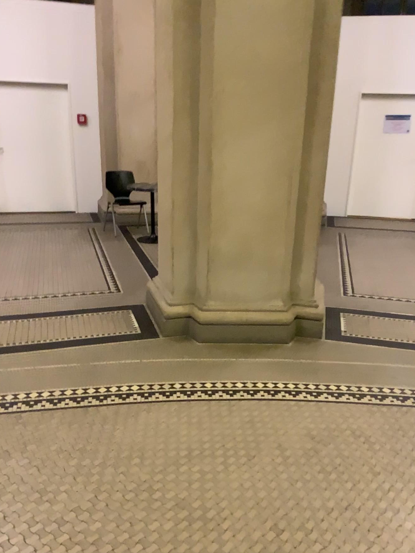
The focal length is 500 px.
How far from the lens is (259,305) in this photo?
141 inches

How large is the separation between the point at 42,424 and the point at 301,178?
221cm

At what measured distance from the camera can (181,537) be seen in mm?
1858

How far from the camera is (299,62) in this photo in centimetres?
312

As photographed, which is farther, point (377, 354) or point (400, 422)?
point (377, 354)

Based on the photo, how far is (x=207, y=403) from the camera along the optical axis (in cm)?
279

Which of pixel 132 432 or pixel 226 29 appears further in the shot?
pixel 226 29

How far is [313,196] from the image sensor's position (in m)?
3.42

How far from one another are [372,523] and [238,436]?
2.46 feet

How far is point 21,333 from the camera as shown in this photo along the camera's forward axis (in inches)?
141

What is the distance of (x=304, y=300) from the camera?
3718 mm

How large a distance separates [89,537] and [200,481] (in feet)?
1.70

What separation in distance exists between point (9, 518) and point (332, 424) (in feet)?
5.19

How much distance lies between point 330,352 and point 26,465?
2094 millimetres

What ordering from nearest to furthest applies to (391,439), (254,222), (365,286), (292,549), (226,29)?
(292,549), (391,439), (226,29), (254,222), (365,286)

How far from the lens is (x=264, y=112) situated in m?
3.18

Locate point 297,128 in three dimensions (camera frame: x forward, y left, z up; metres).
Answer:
(3.25, -0.59, 0.97)

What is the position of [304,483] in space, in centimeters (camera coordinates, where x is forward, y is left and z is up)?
(216, -42, -90)

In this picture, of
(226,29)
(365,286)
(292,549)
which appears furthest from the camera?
(365,286)

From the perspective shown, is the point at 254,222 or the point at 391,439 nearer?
the point at 391,439

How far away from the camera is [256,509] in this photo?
6.58 feet

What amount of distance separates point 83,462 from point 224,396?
2.97 ft

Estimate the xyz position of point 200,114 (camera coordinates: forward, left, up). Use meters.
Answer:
(3.23, 0.04, 1.05)
